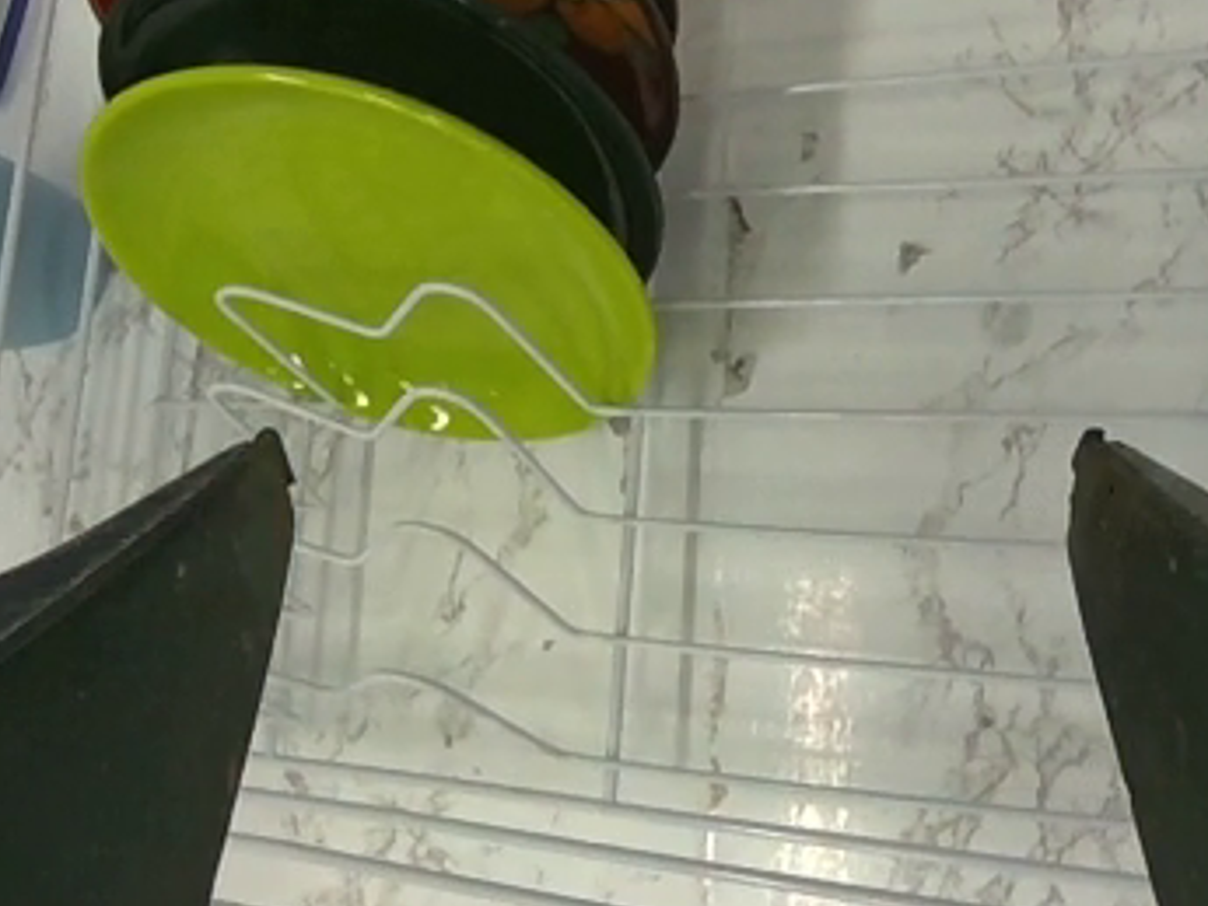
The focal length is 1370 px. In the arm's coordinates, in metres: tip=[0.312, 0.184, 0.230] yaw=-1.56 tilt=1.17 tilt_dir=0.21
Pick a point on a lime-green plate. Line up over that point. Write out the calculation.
Lime-green plate: at (323, 194)
Where the gripper would land: (1040, 571)
Offset right in the image ≈ -0.139 m
Offset up in the image ≈ 0.085 m
Image right, in the arm's axes = (cos(yaw), sin(yaw)) = (cos(-1.56), sin(-1.56)) = (0.011, -1.000)
Image up, in the arm's axes = (-sin(yaw), cos(yaw)) = (1.000, 0.011)
Move = offset right · image right + offset up · image up = -0.139 · (0.011, -1.000) + 0.085 · (1.000, 0.011) = (0.083, 0.140) m
Goal = tip + move = (0.312, 0.184) + (0.083, 0.140) = (0.395, 0.324) m
Length of the move = √(0.083² + 0.140²) = 0.163 m
Already lined up (within 0.02 m)? 0.163 ≥ 0.02, so no
